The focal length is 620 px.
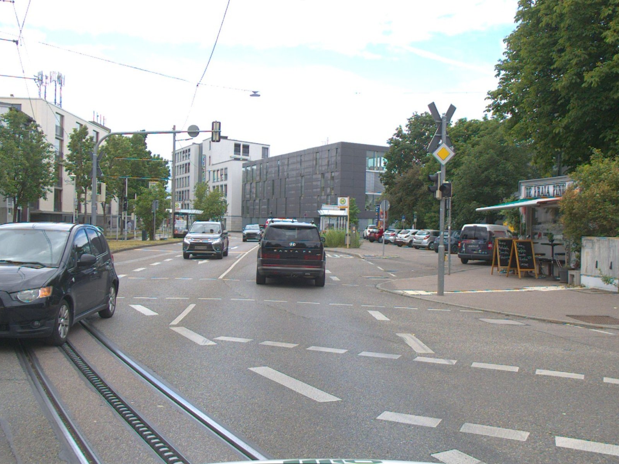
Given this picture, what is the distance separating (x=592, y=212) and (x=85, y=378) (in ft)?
49.6

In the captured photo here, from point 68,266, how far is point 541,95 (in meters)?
22.3

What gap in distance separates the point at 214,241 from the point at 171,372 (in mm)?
22022

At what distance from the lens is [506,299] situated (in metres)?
15.2

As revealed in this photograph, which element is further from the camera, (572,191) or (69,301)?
(572,191)

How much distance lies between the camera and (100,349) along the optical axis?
772 cm

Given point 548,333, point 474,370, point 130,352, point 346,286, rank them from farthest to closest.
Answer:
point 346,286 → point 548,333 → point 130,352 → point 474,370

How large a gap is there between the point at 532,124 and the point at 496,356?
20.2 metres

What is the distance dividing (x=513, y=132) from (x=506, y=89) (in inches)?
168

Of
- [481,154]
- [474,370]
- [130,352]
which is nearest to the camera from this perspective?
[474,370]

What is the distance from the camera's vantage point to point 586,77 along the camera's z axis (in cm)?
2044

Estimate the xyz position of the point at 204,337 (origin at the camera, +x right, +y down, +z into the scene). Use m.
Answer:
(-1.46, 1.40, 8.68)

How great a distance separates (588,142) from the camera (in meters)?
25.6

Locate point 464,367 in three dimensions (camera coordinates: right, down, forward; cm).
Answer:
(180, 150, 731)

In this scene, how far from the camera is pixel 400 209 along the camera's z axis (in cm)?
6678

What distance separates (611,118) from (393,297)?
52.2 feet

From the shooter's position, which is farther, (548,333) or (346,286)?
(346,286)

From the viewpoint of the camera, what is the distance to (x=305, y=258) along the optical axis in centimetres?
1590

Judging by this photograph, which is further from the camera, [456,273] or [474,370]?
[456,273]

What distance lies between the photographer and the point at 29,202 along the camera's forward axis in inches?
2067

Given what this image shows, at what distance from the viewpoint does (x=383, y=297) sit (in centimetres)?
1534

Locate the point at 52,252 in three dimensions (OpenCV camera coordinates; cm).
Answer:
(-384, 30, 929)

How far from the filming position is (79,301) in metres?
8.64
